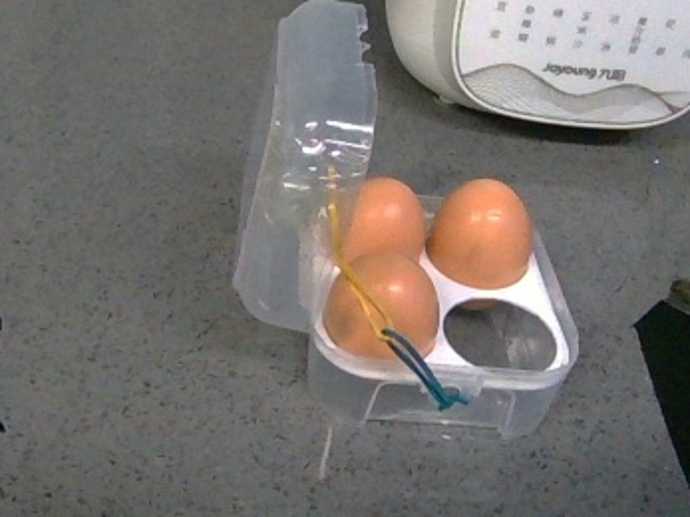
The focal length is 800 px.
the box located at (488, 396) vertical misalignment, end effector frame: 6.2 inches down
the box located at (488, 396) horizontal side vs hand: Right
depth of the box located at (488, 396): 11.5 inches
